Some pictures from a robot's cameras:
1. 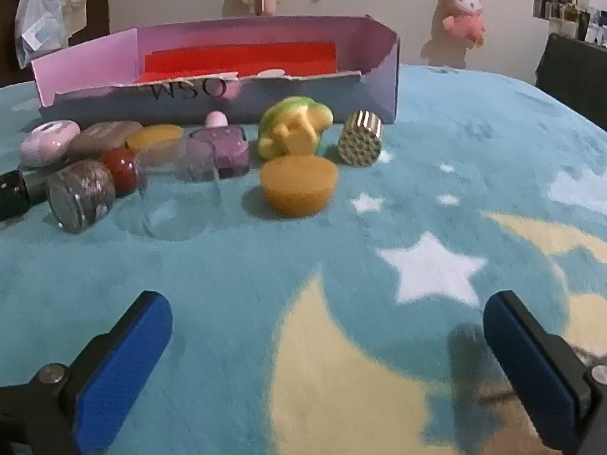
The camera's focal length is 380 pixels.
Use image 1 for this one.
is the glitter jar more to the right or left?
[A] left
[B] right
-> [A] left
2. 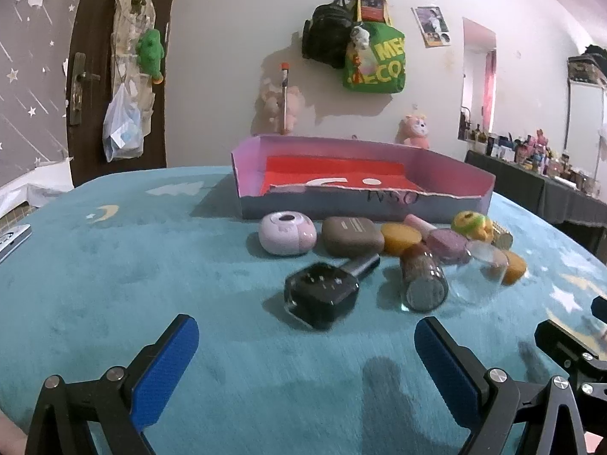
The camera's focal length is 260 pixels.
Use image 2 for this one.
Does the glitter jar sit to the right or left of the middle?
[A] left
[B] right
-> [B] right
